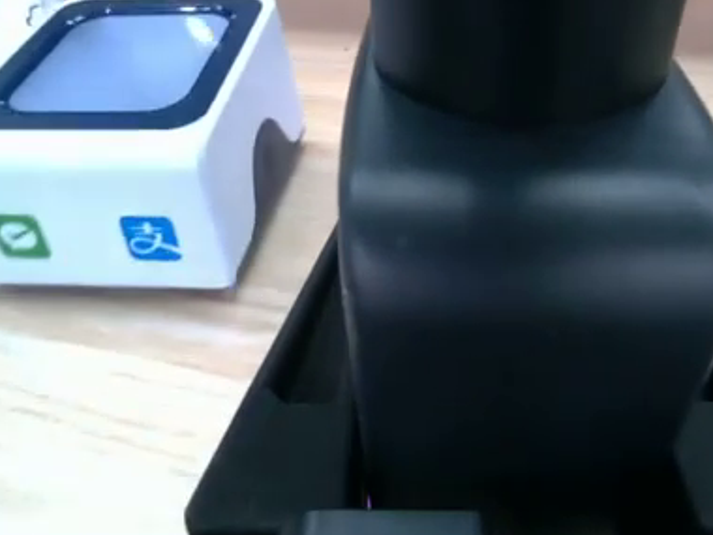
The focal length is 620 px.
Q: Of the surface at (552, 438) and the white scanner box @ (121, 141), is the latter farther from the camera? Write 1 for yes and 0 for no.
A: 1
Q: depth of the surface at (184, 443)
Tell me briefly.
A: Looks like 18.5 centimetres.
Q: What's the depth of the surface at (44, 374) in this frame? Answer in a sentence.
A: The camera is 21.2 centimetres from the surface at (44, 374).
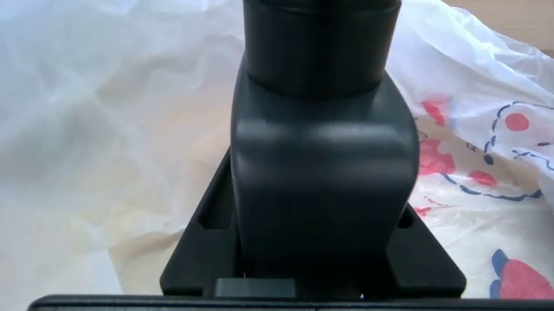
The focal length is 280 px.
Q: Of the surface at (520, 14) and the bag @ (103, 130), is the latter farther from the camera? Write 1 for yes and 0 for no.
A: 0
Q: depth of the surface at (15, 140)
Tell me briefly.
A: Looks like 9.5 centimetres.
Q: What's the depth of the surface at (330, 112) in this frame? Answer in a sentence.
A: The camera is 5.7 centimetres from the surface at (330, 112).
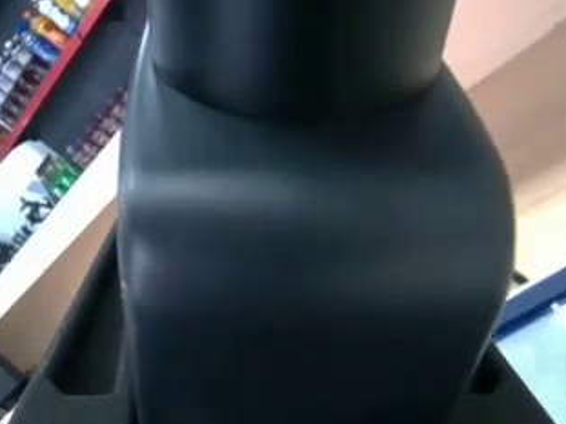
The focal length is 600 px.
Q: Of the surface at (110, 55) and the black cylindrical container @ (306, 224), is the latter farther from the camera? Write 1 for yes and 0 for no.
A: 0
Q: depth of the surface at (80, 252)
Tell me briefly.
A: Looks like 52.6 centimetres.
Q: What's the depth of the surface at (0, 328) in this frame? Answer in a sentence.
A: The camera is 61.8 centimetres from the surface at (0, 328).
